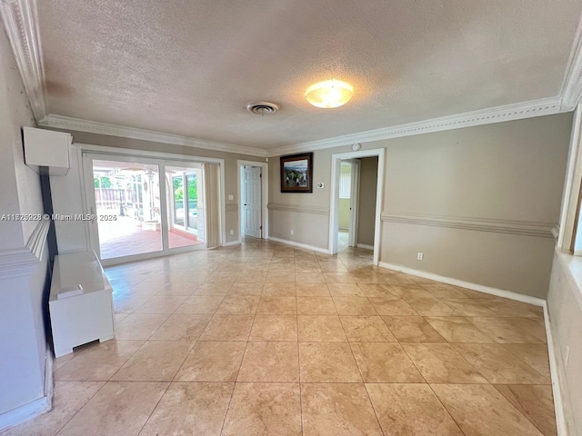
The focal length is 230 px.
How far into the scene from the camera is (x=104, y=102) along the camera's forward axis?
2674 millimetres

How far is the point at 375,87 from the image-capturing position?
7.34 ft

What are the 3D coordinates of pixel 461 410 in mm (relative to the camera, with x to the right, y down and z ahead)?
(1020, 1151, 1393)

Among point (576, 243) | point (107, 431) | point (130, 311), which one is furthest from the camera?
point (130, 311)

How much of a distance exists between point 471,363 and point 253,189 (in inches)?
218

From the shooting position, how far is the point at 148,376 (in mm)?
1619

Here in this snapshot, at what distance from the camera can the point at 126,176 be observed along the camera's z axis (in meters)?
4.14

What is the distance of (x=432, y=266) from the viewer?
3.46 meters

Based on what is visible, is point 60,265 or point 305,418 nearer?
point 305,418

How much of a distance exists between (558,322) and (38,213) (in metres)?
4.73

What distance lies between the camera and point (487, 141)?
2.87 m

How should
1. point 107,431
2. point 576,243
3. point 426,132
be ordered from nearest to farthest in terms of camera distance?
point 107,431
point 576,243
point 426,132

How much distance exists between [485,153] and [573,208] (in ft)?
3.65

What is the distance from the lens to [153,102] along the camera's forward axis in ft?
8.68

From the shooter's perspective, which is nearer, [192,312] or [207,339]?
[207,339]

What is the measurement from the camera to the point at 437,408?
1.40 metres

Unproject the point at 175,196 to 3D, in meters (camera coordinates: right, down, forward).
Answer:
(-2.46, -0.46, 4.98)

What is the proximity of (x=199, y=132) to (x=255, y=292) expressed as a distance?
2.86 m

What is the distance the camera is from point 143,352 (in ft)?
6.09

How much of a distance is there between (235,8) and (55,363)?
2.71 metres

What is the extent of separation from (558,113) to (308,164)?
11.5 ft

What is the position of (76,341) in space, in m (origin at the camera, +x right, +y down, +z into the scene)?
(-1.71, 0.99, 1.86)
